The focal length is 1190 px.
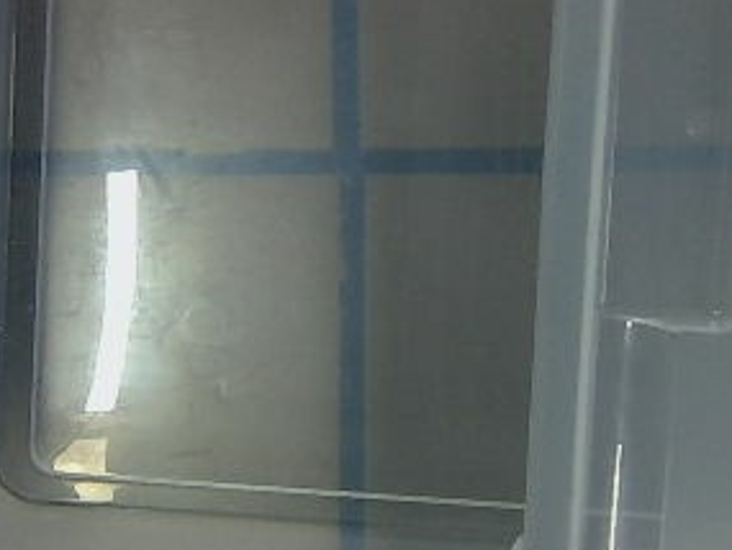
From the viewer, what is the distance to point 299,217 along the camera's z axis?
0.446 m

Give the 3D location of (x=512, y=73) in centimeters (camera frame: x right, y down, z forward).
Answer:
(5.4, -7.5, 44.1)

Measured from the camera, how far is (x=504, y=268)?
45.2 centimetres

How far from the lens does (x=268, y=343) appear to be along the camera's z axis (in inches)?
17.82

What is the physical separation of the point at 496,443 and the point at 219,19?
19.1cm

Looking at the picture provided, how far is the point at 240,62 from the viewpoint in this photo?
43.7 cm

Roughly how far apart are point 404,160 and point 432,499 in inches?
5.15

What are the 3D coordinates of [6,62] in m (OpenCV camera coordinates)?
(-0.132, -0.078, 0.431)

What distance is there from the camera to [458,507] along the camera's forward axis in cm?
46.3

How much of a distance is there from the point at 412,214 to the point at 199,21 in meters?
0.107

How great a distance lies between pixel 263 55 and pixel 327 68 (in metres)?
0.024

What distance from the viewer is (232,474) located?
459 mm

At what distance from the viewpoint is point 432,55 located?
1.441 feet

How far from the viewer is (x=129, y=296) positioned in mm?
449

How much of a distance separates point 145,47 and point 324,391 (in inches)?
5.74

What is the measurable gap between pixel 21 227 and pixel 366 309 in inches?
5.25

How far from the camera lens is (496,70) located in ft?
1.446

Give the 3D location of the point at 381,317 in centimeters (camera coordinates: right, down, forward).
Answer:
(0.6, 1.6, 45.3)
